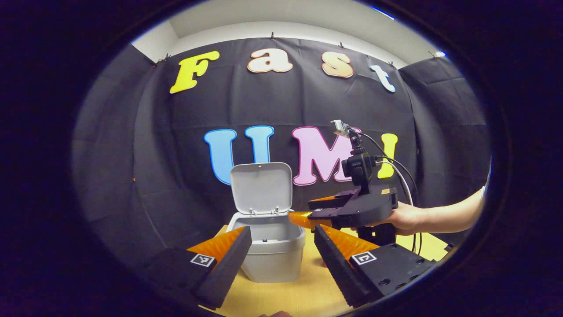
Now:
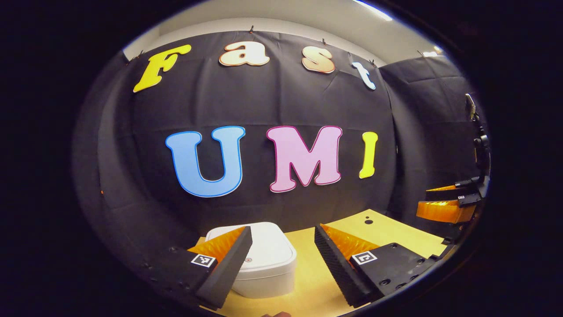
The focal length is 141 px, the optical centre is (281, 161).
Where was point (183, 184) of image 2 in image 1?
[218, 174]
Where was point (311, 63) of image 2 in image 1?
[330, 68]
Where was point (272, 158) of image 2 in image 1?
[296, 154]
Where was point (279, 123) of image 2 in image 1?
[303, 124]
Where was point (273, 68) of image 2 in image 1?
[296, 74]
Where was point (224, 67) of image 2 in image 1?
[253, 73]
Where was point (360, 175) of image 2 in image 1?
[379, 175]
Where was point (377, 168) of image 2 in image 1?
[396, 169]
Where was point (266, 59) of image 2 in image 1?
[290, 65]
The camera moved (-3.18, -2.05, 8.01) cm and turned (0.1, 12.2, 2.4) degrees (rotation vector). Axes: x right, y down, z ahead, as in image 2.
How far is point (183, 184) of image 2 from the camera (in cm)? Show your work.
Same point in image 1: (218, 174)
Lens distortion: too large to triangulate
Estimated depth ≈ 47.9 cm
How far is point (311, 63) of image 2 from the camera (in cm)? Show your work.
Same point in image 1: (330, 68)
Lens distortion: too large to triangulate
Estimated depth ≈ 55.9 cm
